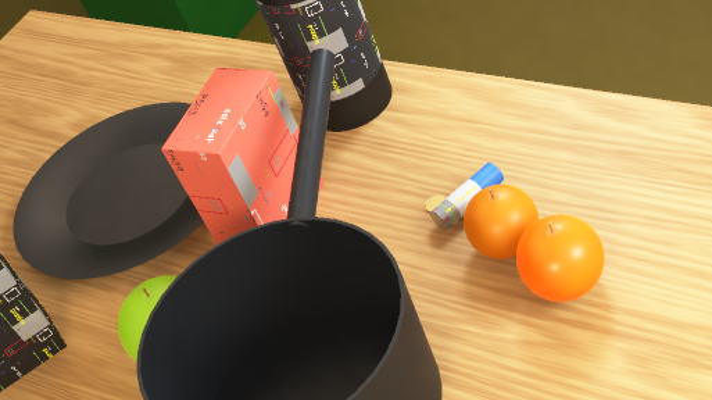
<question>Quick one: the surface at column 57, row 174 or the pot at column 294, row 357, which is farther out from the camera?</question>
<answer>the surface at column 57, row 174</answer>
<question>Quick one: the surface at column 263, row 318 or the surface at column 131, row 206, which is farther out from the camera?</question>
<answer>the surface at column 131, row 206</answer>
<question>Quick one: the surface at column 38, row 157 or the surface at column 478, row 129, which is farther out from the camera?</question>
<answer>the surface at column 38, row 157</answer>
